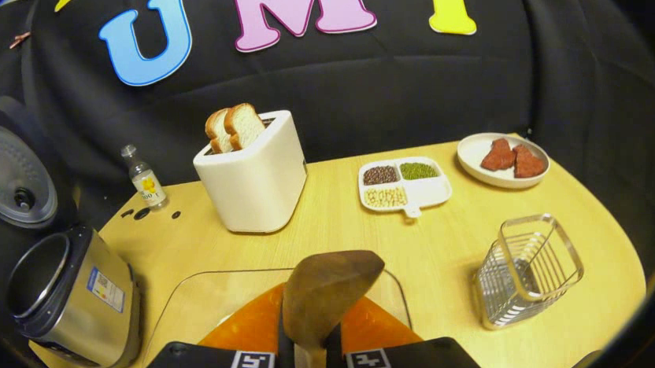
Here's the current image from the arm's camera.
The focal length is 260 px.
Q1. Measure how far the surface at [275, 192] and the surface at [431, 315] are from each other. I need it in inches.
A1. About 11.4 in.

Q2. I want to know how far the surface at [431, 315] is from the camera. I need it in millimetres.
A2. About 222 mm.

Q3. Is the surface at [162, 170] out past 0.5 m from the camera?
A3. Yes.

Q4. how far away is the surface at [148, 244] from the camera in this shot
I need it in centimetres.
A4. About 42.7 cm.

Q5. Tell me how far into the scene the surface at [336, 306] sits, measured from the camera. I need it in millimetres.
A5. About 89 mm.

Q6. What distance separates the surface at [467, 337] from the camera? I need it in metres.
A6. About 0.182 m.

